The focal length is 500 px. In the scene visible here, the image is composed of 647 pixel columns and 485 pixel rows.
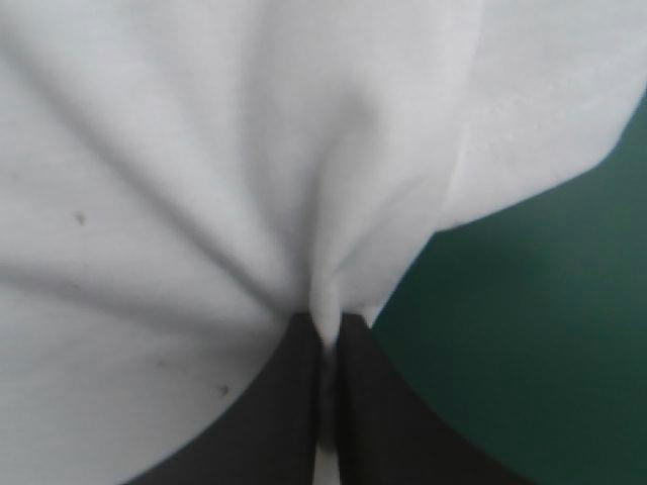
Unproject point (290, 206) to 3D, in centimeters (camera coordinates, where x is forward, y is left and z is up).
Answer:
(11.6, 0.7, 0.3)

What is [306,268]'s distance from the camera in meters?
0.120

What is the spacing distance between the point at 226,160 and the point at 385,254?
4.3 centimetres

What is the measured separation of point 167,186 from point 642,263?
0.109m

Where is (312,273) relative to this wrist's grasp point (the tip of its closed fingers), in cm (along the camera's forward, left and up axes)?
(-0.3, 0.4, 1.9)

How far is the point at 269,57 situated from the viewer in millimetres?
107

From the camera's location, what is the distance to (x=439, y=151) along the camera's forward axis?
0.112m

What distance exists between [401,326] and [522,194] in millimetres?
42

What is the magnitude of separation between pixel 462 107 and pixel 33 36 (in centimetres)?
9.0

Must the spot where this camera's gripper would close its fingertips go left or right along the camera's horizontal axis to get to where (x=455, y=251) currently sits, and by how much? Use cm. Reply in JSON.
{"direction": "right", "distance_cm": 3.0}

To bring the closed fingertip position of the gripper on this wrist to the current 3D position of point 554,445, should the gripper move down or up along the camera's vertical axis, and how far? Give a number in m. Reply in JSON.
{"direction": "down", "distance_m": 0.027}

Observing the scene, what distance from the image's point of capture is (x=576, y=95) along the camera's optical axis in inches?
4.32

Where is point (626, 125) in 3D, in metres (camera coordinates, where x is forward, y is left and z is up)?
(0.108, -0.065, 0.020)

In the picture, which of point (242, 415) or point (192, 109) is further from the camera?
point (192, 109)

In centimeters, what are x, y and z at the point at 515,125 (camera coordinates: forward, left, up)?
(11.2, -4.3, 2.1)

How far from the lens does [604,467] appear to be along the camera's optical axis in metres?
0.135

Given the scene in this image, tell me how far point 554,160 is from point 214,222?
0.077m

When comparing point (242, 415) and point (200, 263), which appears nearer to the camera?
point (242, 415)

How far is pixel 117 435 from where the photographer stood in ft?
0.435

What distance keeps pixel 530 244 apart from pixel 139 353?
9.8 cm

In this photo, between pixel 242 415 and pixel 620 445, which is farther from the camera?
pixel 620 445

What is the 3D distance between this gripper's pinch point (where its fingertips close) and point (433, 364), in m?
0.026

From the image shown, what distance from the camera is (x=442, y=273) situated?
118 millimetres

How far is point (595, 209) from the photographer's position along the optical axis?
0.370ft

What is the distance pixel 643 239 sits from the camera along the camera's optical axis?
11.4cm
